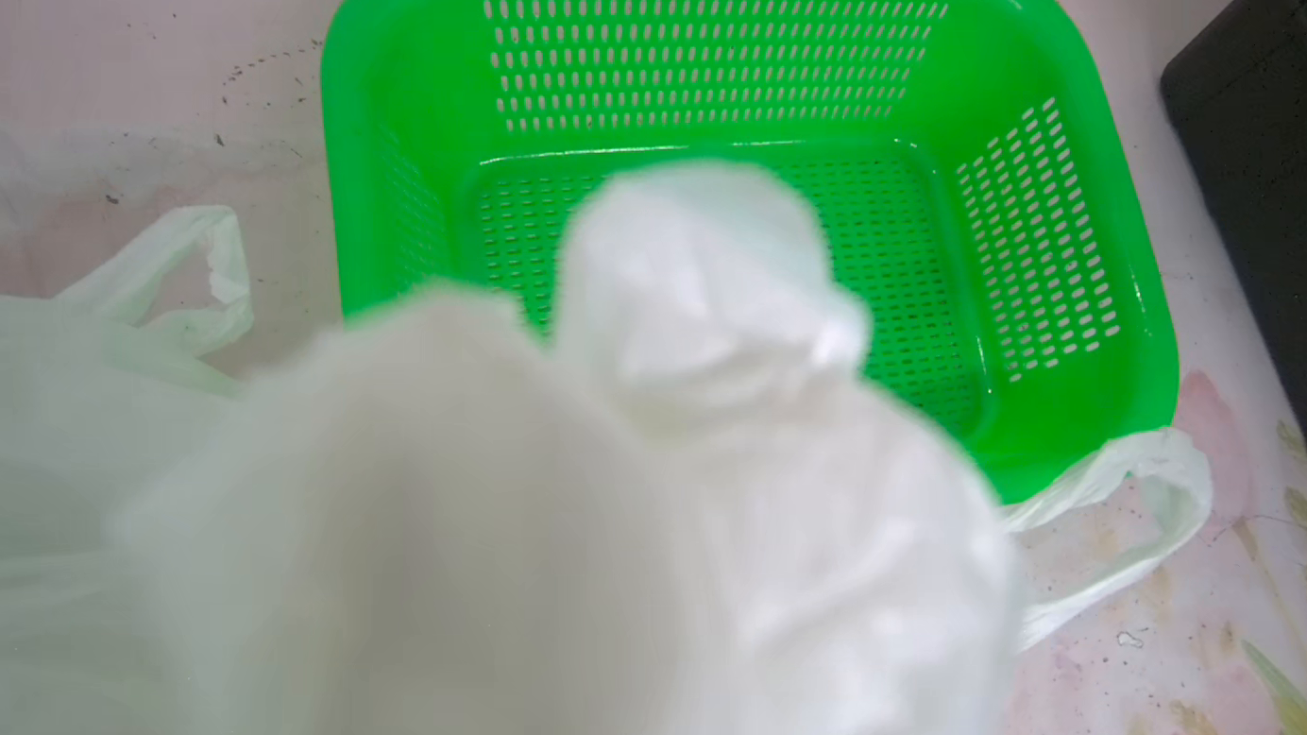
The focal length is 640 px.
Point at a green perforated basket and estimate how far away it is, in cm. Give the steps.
Location: (526, 68)
Opposite edges: (327, 42), (1157, 274)
Size in pixels = sqrt((1157 - 327)**2 + (274 - 42)**2) = 862 px
Real size ~ 39.3 cm
Distance = focal length * real size / size in pixels = 640 * 39.3 / 862 = 29.2 cm
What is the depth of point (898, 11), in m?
0.34
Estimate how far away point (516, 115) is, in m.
0.34
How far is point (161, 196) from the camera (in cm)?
32.2
